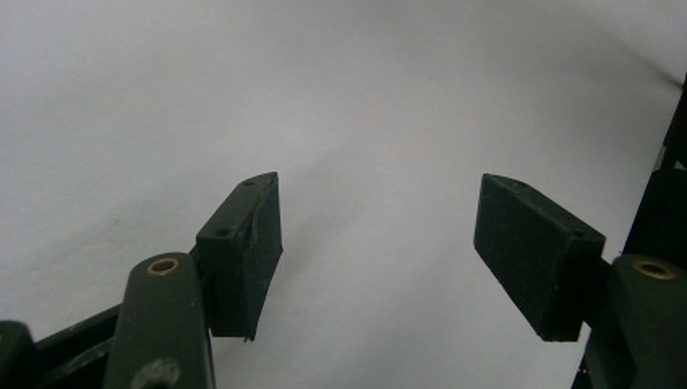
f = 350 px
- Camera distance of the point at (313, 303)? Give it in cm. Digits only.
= 13.8
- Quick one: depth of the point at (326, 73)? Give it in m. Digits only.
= 0.182
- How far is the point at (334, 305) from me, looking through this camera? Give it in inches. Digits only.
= 5.5
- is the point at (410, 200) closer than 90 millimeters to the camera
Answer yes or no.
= No
